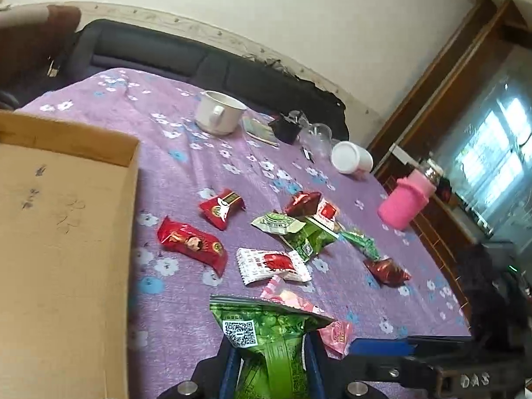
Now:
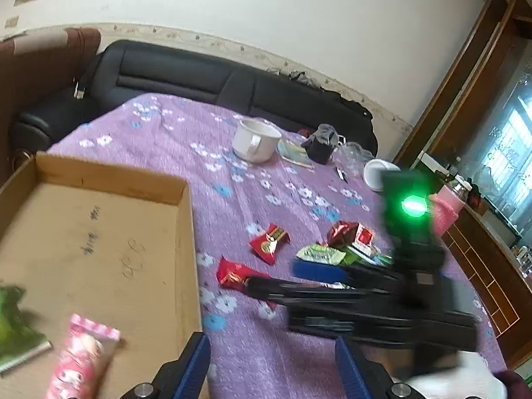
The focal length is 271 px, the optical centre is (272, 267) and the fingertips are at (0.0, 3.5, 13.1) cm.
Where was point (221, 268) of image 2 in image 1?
[164, 228]
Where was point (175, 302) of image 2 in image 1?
[108, 261]
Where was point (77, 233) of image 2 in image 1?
[20, 189]
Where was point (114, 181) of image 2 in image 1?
[65, 139]
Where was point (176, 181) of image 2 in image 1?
[126, 139]
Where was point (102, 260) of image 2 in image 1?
[40, 216]
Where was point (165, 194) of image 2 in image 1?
[115, 154]
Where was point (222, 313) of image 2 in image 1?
[160, 276]
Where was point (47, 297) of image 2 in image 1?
out of view
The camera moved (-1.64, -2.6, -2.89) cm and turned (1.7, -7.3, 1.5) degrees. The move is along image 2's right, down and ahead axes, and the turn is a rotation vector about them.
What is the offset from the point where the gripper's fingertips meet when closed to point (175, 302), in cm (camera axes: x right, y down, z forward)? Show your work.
In image 1: (108, 261)
Lens distortion: too large to triangulate
Depth by eye ≈ 21.8 cm
Right of the camera ≈ -8.2 cm
Down from the camera ≈ 3.0 cm
Offset = (right, down, depth) - fingertips = (-8.2, 3.0, 21.8) - (0.0, 3.5, 13.1) = (-8.2, -0.5, 8.7) cm
Between the fingers? no
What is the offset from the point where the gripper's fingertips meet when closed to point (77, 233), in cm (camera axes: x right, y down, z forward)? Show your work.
In image 1: (20, 189)
Lens distortion: too large to triangulate
Depth by eye ≈ 21.1 cm
Right of the camera ≈ -18.9 cm
Down from the camera ≈ -3.3 cm
Offset = (right, down, depth) - fingertips = (-18.9, -3.3, 21.1) - (0.0, 3.5, 13.1) = (-18.9, -6.8, 8.0) cm
Between the fingers? no
